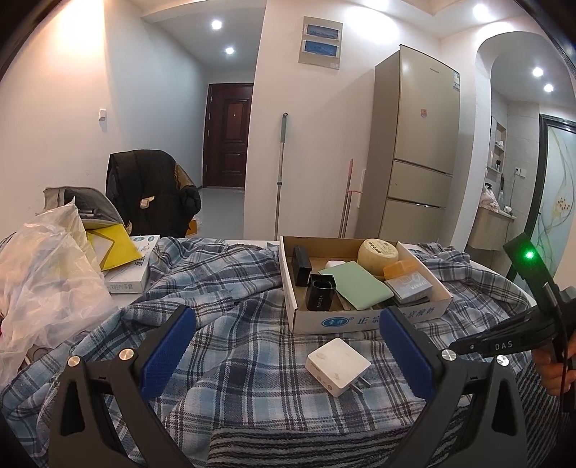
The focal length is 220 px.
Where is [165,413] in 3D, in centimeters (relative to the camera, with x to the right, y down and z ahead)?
(-10.1, 14.0, 12.0)

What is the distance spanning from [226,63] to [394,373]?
14.657ft

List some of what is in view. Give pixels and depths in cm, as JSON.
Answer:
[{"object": "white plug charger", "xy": [337, 361], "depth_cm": 18.4}, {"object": "cardboard tray", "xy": [360, 320], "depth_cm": 23.4}]

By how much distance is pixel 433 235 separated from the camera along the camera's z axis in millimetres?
1389

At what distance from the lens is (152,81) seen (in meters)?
1.62

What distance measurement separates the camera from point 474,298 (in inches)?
12.32

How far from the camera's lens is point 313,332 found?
23.5 cm

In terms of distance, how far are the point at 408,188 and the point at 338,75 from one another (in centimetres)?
103.4

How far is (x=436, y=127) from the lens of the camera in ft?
3.46

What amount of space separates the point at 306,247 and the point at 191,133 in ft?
12.33

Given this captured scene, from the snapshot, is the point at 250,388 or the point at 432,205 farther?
the point at 432,205

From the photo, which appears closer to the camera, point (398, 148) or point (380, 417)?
point (380, 417)

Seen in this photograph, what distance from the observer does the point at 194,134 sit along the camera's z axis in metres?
3.30

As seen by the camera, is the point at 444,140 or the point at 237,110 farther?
the point at 237,110

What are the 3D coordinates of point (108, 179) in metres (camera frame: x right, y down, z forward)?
(-1.145, -0.409, 1.023)

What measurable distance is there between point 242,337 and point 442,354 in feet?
0.66

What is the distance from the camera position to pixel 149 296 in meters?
0.22

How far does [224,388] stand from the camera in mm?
153
